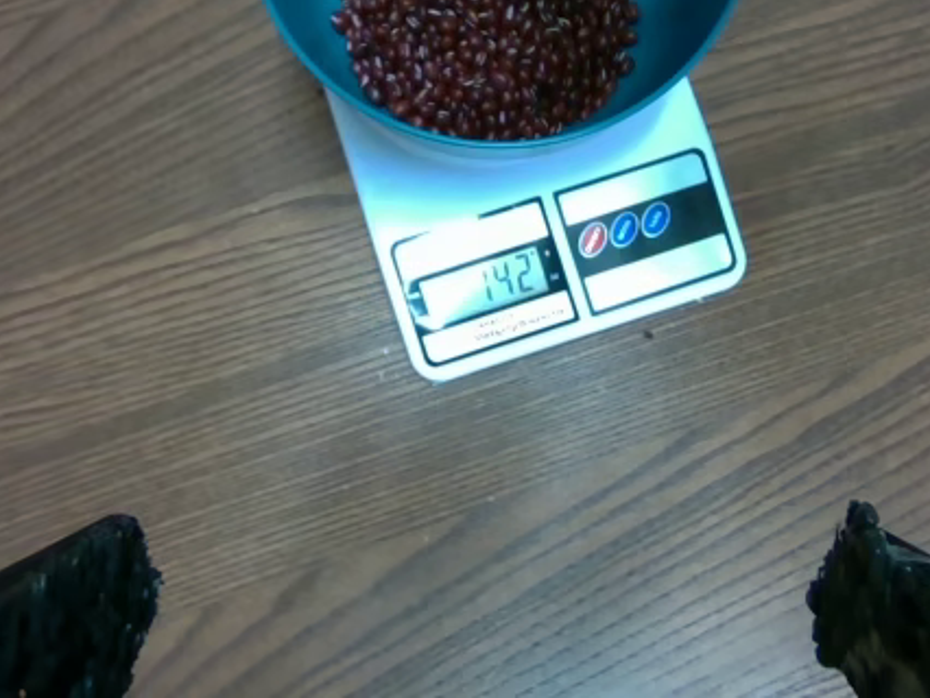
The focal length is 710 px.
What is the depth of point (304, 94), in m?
0.328
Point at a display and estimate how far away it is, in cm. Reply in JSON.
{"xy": [501, 282], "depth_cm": 30.3}
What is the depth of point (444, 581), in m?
0.308
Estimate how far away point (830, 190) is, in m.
0.328
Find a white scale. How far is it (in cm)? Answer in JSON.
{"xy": [544, 243], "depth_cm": 30.4}
